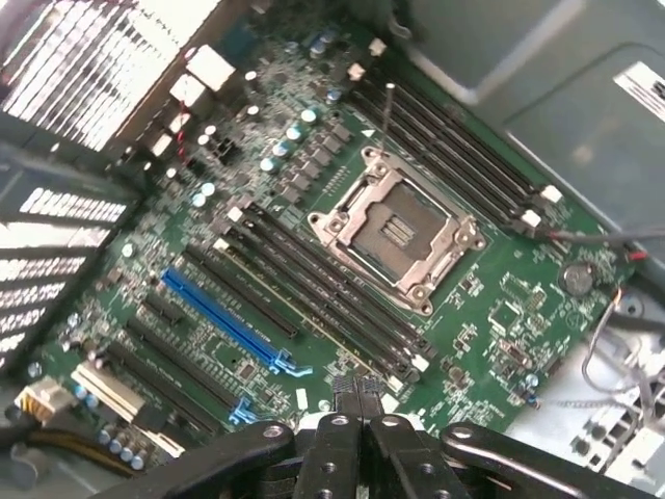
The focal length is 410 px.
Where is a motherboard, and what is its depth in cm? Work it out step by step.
Pixel: (338, 224)
Opposite edges: (155, 175), (506, 427)
Size in the image = sqrt((506 - 155)^2 + (427 - 175)^2) = 432 px
Physical size ≈ 28.9 cm
Depth = focal length * physical size / size in the image = 410 * 28.9 / 432 = 27.4 cm
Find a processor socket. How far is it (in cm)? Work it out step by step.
Pixel: (393, 229)
Opposite edges: (348, 191), (448, 272)
Size in the image = sqrt((448 - 348)^2 + (272 - 191)^2) = 129 px
Physical size ≈ 8.4 cm
Depth = focal length * physical size / size in the image = 410 * 8.4 / 129 = 26.7 cm
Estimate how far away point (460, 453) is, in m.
0.091
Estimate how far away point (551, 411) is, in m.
0.293
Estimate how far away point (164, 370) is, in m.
0.270
